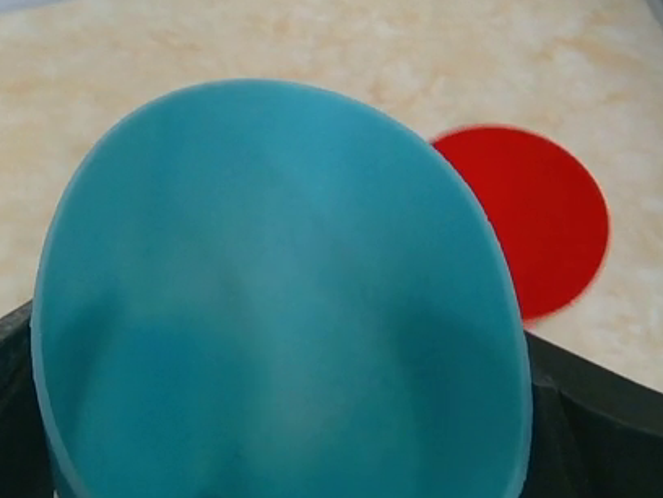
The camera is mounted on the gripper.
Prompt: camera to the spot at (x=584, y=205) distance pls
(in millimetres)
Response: It's roughly 259mm from the lens.

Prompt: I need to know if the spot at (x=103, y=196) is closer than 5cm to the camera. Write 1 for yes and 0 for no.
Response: 0

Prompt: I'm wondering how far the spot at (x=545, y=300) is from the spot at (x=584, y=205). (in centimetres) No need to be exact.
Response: roughly 4cm

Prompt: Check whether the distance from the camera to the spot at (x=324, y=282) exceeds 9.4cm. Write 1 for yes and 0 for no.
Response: 1

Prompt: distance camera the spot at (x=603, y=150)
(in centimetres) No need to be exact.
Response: That's 45cm.

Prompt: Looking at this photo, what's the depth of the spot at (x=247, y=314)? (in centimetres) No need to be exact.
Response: About 15cm.

